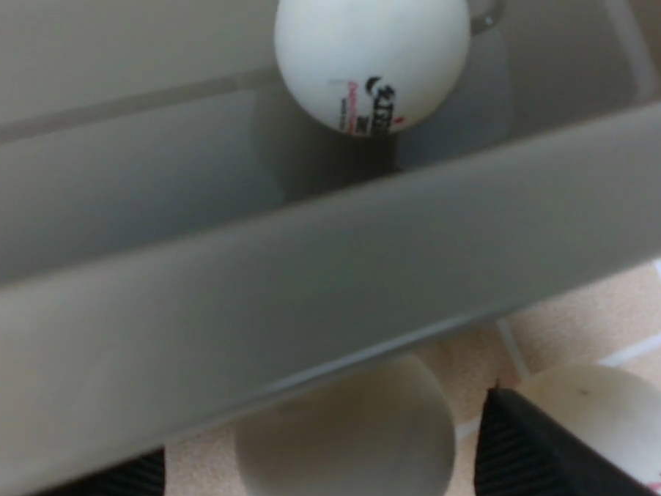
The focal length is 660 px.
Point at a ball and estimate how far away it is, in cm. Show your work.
Location: (369, 52)
Edge pixels: (279, 68), (462, 68)
Apparent size = 462 - 279 = 183 px
Physical size ≈ 3.7 cm
Depth = focal length · physical size / apparent size = 660 · 3.7 / 183 = 13.3 cm
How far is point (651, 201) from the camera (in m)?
0.064
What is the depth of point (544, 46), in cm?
17.6
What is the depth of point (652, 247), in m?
0.063
